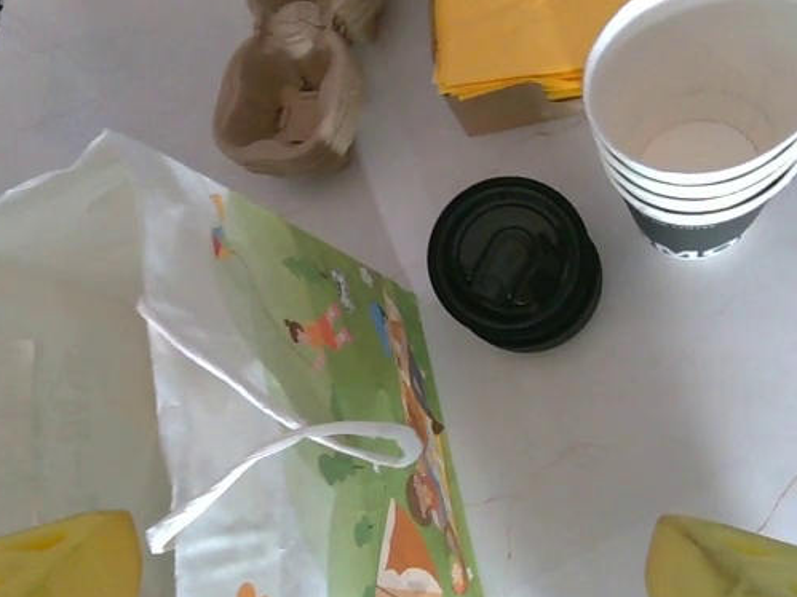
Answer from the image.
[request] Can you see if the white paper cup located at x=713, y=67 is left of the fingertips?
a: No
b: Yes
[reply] a
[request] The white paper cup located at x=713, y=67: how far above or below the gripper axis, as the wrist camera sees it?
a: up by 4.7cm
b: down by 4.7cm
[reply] a
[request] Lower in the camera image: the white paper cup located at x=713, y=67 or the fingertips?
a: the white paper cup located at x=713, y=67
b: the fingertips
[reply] b
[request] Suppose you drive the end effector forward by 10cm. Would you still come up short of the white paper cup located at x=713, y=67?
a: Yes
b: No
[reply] a
